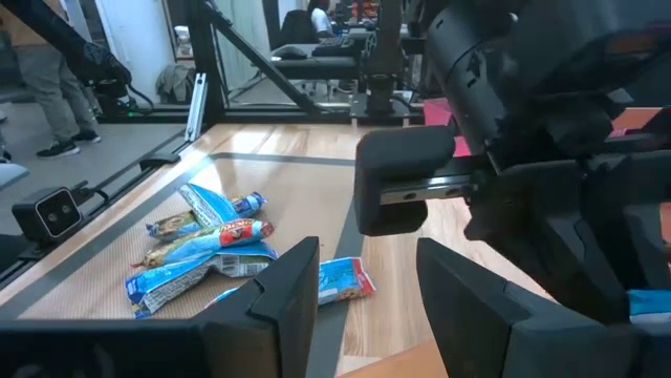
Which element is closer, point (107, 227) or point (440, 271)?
point (440, 271)

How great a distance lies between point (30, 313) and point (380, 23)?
590 mm

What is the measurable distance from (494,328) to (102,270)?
1.255ft

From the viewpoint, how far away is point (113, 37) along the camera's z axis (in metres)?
3.658

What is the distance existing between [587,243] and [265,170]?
466mm

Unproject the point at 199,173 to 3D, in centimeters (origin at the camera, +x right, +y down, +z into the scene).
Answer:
(-21.7, -2.6, 53.9)

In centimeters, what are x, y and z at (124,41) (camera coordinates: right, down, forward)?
(-239.3, -167.8, 380.1)

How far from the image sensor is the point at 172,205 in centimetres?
45.0

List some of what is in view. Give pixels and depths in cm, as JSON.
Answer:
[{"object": "desk", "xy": [283, 189], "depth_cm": 48.4}]

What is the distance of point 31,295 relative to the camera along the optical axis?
1.006 feet

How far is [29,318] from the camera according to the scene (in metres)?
0.283

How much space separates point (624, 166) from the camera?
13.9cm

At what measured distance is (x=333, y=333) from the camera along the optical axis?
10.27 inches

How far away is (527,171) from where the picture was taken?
139 mm

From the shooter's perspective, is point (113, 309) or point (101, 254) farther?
point (101, 254)

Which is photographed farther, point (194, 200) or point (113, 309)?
point (194, 200)

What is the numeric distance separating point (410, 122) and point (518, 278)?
48.9cm

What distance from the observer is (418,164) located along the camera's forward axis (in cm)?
13.9
